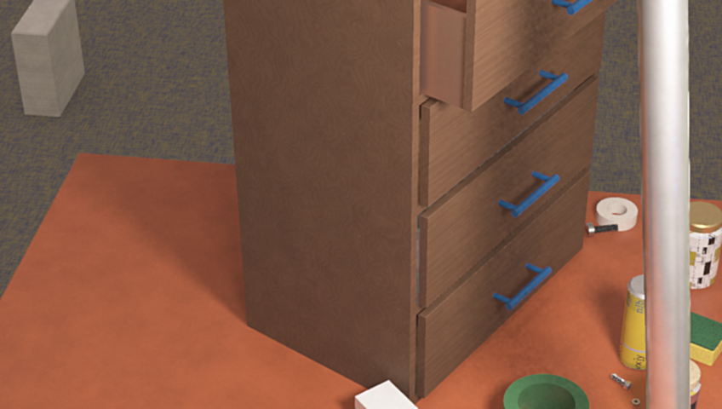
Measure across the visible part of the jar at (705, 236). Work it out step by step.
Real size ≈ 12.7 cm
Edge pixels: (705, 202), (705, 286)
Size in pixels = 286 − 202 = 84 px
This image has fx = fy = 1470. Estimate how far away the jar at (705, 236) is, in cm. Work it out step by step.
Depth = focal length × real size ÷ size in pixels = 1470 × 12.7 ÷ 84 = 222.2 cm
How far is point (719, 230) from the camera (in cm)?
213.3
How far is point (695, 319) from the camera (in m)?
2.08
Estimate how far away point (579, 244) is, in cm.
223.0
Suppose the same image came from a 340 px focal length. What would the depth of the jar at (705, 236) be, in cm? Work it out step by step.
Depth = focal length × real size ÷ size in pixels = 340 × 12.7 ÷ 84 = 51.4 cm
